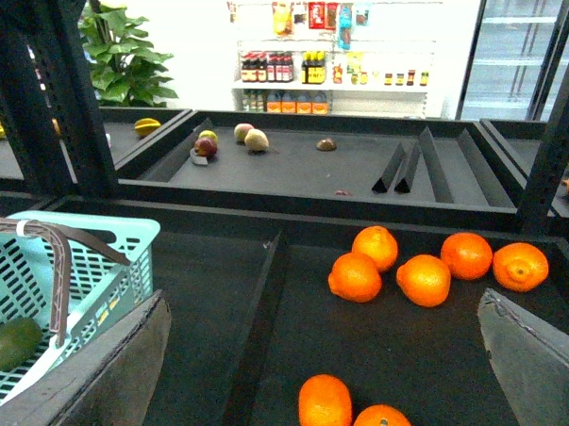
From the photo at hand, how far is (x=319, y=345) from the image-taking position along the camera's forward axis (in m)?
0.62

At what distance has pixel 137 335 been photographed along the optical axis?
0.08 meters

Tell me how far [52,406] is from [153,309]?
0.03m

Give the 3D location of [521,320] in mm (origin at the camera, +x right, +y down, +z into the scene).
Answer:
(53, 24, 84)

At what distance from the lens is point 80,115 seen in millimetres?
865

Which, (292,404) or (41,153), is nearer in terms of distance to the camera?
(292,404)

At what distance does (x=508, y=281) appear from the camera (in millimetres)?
686

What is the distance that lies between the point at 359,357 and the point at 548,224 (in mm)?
529

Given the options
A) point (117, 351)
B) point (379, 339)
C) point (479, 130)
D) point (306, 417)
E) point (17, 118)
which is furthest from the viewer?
point (479, 130)

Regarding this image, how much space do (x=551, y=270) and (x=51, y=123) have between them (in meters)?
1.15

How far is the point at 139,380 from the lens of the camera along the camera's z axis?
0.273 feet

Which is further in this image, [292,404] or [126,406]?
[292,404]

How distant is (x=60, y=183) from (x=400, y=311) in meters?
0.87

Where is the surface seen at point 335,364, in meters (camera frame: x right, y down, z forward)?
(0.080, 0.239, 0.589)

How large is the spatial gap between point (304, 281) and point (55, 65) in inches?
27.42

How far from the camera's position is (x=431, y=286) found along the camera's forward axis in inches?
25.58

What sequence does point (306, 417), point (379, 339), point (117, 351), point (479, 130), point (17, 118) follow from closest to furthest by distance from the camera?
1. point (117, 351)
2. point (306, 417)
3. point (379, 339)
4. point (17, 118)
5. point (479, 130)

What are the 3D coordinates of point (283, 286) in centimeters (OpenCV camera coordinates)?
(-0.2, 14.6, 75.0)

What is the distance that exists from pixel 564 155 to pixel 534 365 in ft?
2.63

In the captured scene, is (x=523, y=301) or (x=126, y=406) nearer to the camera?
(x=126, y=406)

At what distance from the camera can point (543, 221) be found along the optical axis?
2.586 ft

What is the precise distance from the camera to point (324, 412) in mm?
468

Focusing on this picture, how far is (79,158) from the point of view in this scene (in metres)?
0.89
